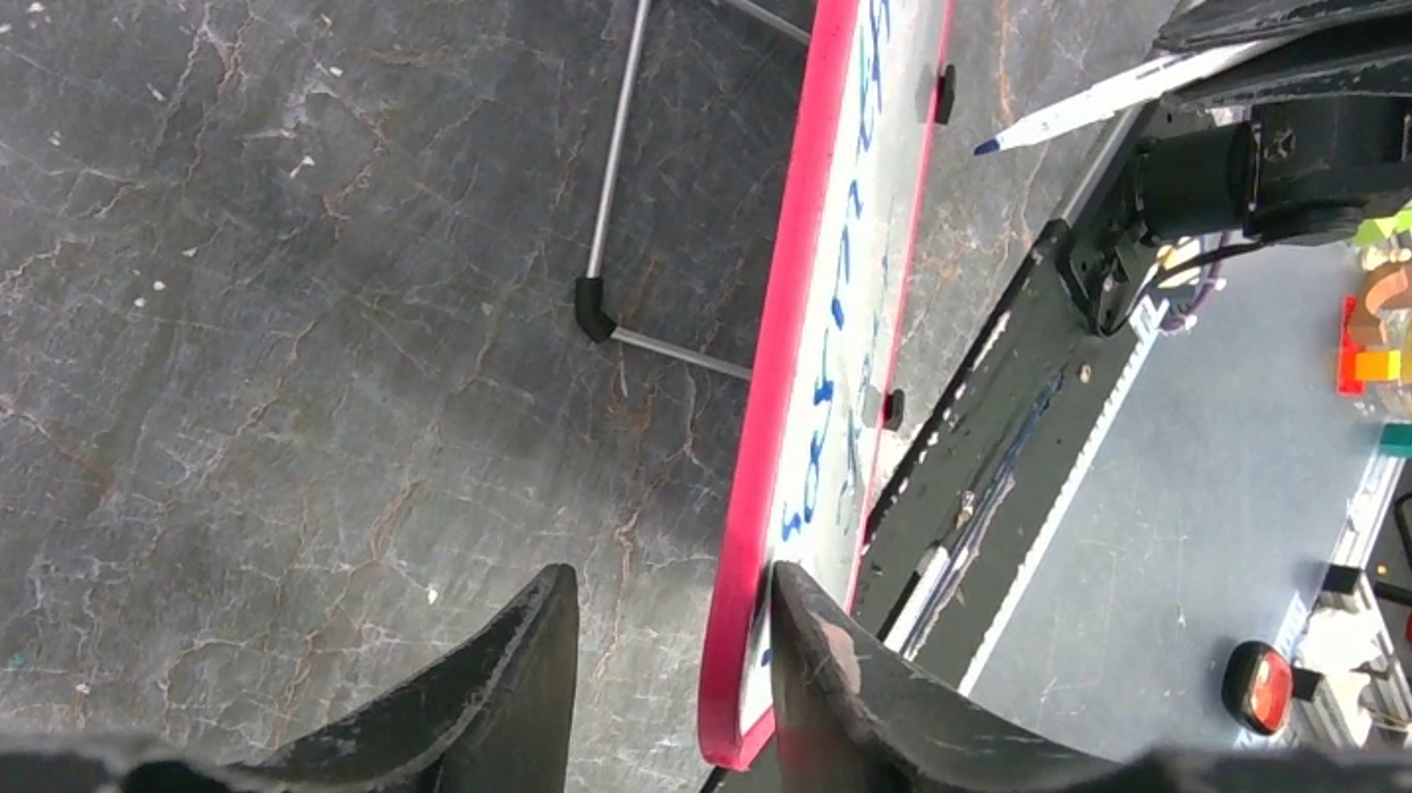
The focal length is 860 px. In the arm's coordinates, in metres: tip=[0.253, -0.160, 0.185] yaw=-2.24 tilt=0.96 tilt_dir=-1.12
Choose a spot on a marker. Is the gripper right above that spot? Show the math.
Marker: at (1170, 70)
Going straight down, the gripper lands at: (671, 582)
Offset right in the picture ≈ 0.157 m
Offset up in the picture ≈ 0.122 m
Picture right, in the arm's axes = (cos(yaw), sin(yaw)) = (cos(-2.24), sin(-2.24)) = (-0.620, -0.784)
Picture up, in the arm's axes = (-sin(yaw), cos(yaw)) = (0.784, -0.620)
Move = offset right * picture right + offset up * picture up = 0.157 * (-0.620, -0.784) + 0.122 * (0.784, -0.620) = (-0.002, -0.199) m
Target = tip + move = (0.253, -0.160) + (-0.002, -0.199) = (0.251, -0.359) m
Distance to move = sqrt((-0.002)^2 + (-0.199)^2) = 0.199 m
Lined up (within 0.02 m)? 0.199 >= 0.02, so no
